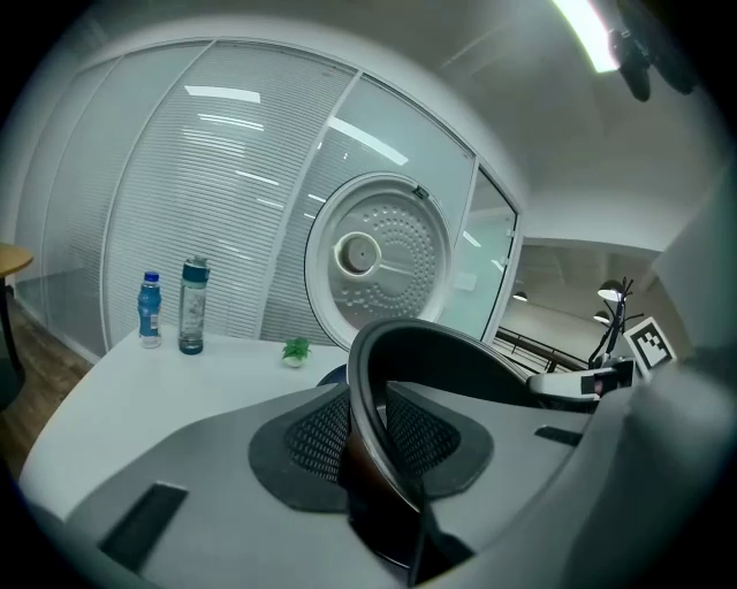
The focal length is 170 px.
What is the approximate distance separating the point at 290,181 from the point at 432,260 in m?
0.806

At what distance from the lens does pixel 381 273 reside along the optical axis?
0.239 meters

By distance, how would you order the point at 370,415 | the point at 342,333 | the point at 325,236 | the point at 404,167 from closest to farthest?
the point at 370,415 → the point at 325,236 → the point at 342,333 → the point at 404,167

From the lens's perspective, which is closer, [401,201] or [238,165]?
[401,201]

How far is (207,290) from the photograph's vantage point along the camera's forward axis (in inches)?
26.49

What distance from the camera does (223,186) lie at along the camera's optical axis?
0.598 m

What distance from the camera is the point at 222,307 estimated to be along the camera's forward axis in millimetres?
717

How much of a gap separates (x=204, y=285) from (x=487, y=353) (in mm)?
590

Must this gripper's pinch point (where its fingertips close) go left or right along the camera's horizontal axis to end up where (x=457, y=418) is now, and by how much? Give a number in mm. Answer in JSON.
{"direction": "right", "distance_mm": 32}

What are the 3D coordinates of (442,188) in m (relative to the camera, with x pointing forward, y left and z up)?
(1.035, -0.532, 0.757)

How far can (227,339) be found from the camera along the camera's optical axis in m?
0.480

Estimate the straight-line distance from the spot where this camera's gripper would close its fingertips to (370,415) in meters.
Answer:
0.026

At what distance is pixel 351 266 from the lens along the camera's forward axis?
0.677 feet

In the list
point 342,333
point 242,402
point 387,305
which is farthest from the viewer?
point 242,402

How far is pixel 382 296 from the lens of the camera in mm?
248

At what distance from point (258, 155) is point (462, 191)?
52.85 inches

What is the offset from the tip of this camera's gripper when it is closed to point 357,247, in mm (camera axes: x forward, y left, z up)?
(94, 18, 112)

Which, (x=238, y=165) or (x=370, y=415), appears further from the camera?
(x=238, y=165)

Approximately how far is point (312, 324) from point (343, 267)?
79.0 cm

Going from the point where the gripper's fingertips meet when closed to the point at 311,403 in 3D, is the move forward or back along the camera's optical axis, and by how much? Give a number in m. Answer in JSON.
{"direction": "back", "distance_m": 0.032}

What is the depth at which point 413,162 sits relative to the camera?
0.920 m

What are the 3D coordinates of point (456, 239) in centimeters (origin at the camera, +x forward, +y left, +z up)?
(116.8, -66.8, 42.3)

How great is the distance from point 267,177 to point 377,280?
2.766 ft

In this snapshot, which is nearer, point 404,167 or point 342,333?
point 342,333

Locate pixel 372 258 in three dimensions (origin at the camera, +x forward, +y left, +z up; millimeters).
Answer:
(216, -8, 49)

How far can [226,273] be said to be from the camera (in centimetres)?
69.5

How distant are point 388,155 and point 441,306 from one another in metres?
1.010
